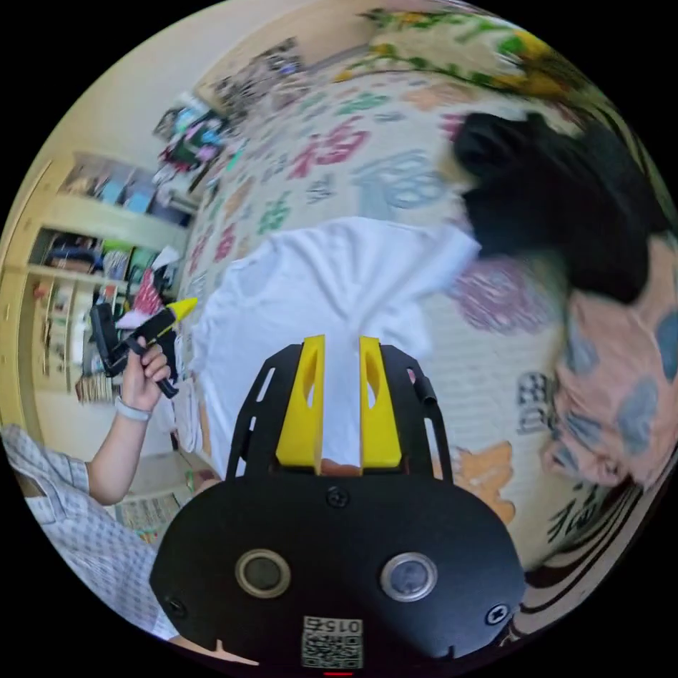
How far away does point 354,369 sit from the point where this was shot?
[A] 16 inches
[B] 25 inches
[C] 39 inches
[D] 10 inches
[D] 10 inches
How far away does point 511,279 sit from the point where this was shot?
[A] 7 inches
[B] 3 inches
[A] 7 inches
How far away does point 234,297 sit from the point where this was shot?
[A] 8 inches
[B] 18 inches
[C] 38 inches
[B] 18 inches
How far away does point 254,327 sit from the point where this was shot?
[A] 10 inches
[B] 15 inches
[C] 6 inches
[B] 15 inches
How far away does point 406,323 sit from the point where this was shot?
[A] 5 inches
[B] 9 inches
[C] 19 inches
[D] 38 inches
[B] 9 inches
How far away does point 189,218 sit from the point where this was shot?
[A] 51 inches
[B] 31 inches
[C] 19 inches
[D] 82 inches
[D] 82 inches
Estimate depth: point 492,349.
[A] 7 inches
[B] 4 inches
[A] 7 inches
